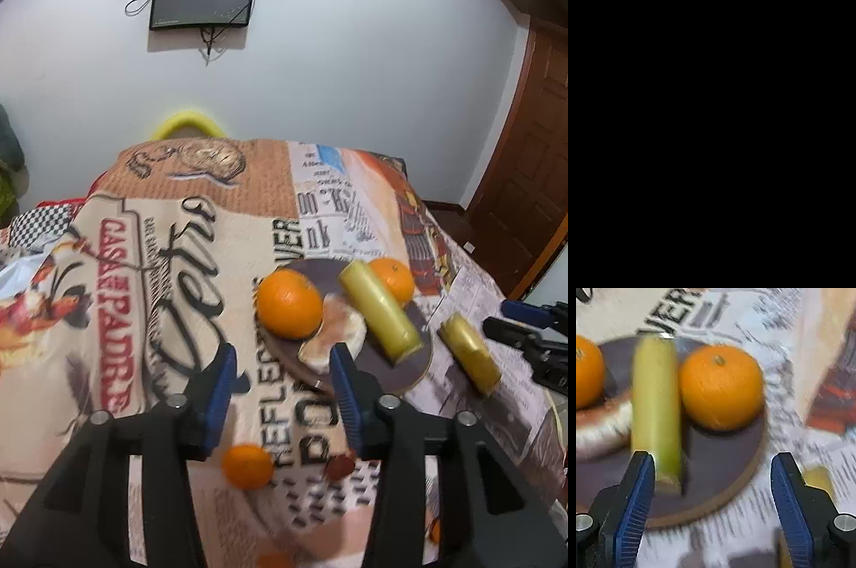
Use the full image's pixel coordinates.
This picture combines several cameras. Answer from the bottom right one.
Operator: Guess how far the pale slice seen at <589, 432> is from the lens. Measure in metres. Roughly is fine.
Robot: Approximately 0.22 metres
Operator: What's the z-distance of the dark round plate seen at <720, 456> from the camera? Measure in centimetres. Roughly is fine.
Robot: Approximately 24 centimetres
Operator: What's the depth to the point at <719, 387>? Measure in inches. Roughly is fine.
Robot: Approximately 9 inches
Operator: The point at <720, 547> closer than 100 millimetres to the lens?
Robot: No
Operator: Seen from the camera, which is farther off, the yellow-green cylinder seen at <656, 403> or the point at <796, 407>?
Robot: The point at <796, 407>
